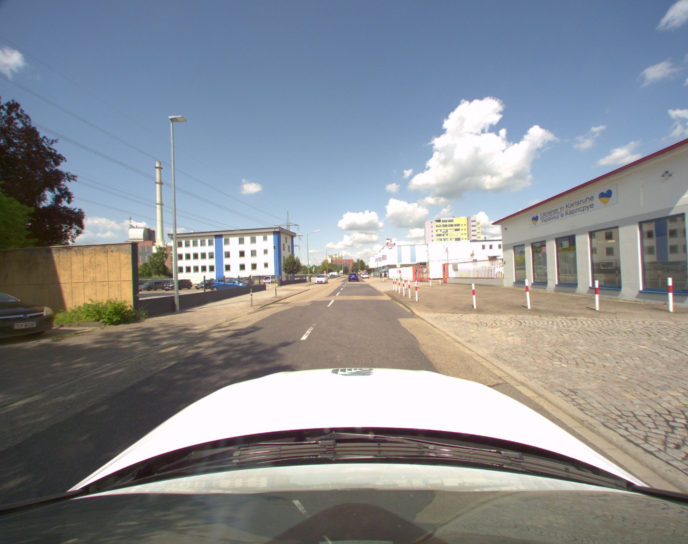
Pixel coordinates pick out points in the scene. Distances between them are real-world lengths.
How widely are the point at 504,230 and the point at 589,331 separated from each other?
13.6 meters

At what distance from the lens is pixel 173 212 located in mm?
11521

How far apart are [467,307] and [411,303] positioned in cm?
270

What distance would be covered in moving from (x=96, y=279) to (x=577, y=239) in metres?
19.5

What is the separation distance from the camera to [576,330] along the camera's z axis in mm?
5989

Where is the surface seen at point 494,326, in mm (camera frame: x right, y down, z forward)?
(3924, 1493, 6927)

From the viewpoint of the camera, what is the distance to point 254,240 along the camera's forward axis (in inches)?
2430

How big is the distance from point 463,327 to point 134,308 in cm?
1129

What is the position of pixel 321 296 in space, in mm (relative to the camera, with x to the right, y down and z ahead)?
(-2078, 1921, 19445)

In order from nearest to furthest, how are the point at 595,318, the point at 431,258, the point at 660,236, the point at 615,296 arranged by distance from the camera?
the point at 595,318 → the point at 615,296 → the point at 660,236 → the point at 431,258

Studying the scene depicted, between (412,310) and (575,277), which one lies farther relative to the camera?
(575,277)

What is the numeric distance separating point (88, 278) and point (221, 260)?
54.0m

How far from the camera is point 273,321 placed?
364 inches

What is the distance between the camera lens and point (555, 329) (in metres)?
6.18

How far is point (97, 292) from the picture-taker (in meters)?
9.57

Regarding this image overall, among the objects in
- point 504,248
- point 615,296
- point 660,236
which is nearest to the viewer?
point 615,296

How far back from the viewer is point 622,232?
915 cm

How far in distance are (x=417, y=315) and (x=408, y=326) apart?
2.09 meters

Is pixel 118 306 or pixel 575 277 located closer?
pixel 118 306

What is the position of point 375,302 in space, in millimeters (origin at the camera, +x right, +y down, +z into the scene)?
(1461, 1736, 14182)

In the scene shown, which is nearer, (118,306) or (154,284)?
(118,306)

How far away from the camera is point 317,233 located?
42807 mm

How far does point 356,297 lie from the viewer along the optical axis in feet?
57.5
